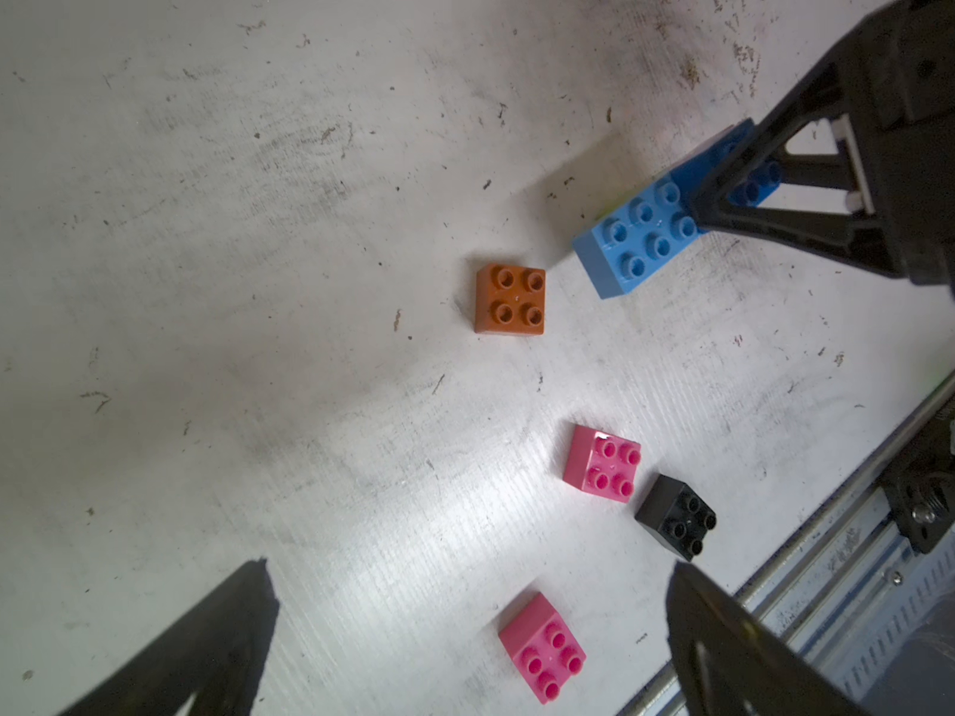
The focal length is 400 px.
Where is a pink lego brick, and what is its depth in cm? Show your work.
Pixel: (545, 652)
Edge pixels: (516, 667), (569, 631)
Size in pixels = sqrt((569 - 516)**2 + (667 - 631)**2) = 64 px
True size ~ 3.1 cm
Depth = focal length * true size / size in pixels = 400 * 3.1 / 64 = 19.4 cm
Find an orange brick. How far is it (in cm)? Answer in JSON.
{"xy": [509, 287], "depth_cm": 19.4}
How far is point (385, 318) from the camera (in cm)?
20.0
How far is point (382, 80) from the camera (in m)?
0.200
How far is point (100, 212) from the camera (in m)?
0.166
